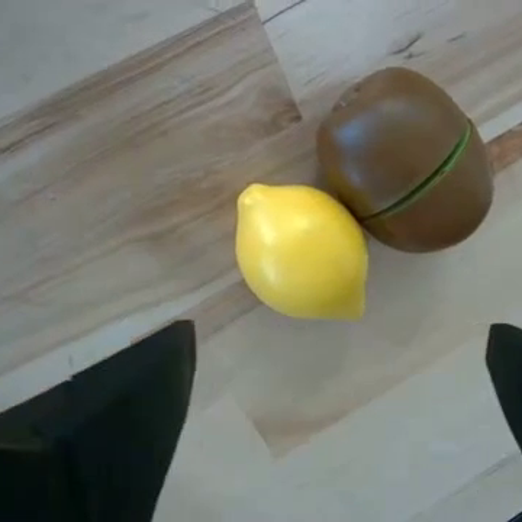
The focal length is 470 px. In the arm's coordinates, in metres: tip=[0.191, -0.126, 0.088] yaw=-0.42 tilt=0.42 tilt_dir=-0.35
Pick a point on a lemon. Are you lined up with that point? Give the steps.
Lemon: at (300, 250)
Spot straight below the gripper: (268, 283)
Error right in the image: about 0.009 m
Error up in the image: about 0.011 m
Image right, in the arm's axes = (cos(yaw), sin(yaw)) = (cos(-0.42), sin(-0.42)) = (0.913, -0.408)
Image up, in the arm's axes = (-sin(yaw), cos(yaw)) = (0.408, 0.913)
Move = error right * image right + error up * image up = 0.009 * (0.913, -0.408) + 0.011 * (0.408, 0.913) = (0.013, 0.006) m
Goal = tip + move = (0.191, -0.126) + (0.013, 0.006) = (0.204, -0.120) m
Length of the move = sqrt(0.013^2 + 0.006^2) = 0.014 m
Lined up (within 0.02 m)? 0.014 < 0.02, so yes
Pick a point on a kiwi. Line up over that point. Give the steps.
Kiwi: at (406, 157)
Spot straight below the gripper: (268, 283)
Error right in the image: about 0.043 m
Error up in the image: about 0.039 m
Image right, in the arm's axes = (cos(yaw), sin(yaw)) = (cos(-0.42), sin(-0.42)) = (0.913, -0.408)
Image up, in the arm's axes = (-sin(yaw), cos(yaw)) = (0.408, 0.913)
Move = error right * image right + error up * image up = 0.043 * (0.913, -0.408) + 0.039 * (0.408, 0.913) = (0.055, 0.018) m
Goal = tip + move = (0.191, -0.126) + (0.055, 0.018) = (0.246, -0.108) m
Length of the move = sqrt(0.055^2 + 0.018^2) = 0.058 m
Lined up before the move (within 0.02 m)? 0.058 >= 0.02, so no
